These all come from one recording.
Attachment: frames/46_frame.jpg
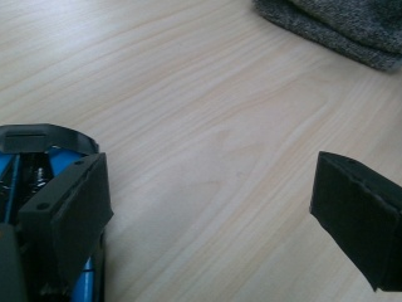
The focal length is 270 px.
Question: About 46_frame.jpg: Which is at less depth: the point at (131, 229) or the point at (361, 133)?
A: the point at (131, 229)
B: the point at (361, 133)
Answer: A

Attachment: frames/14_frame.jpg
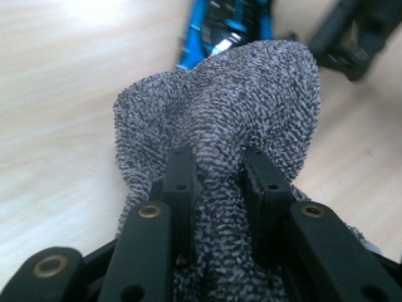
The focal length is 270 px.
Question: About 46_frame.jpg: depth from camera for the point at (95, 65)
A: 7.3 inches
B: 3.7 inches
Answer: A

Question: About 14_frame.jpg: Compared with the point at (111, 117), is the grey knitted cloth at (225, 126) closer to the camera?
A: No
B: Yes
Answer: B

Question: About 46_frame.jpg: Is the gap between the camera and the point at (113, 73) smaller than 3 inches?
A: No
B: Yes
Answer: A

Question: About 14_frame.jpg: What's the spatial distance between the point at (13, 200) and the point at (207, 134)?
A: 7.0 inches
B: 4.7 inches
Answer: B

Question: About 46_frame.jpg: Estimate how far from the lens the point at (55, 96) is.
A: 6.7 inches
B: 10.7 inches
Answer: A

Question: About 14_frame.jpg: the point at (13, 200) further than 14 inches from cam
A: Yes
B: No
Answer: B

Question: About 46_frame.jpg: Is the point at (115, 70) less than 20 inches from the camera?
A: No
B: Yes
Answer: B

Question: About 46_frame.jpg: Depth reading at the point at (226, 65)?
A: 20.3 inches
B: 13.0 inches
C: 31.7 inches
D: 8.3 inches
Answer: D

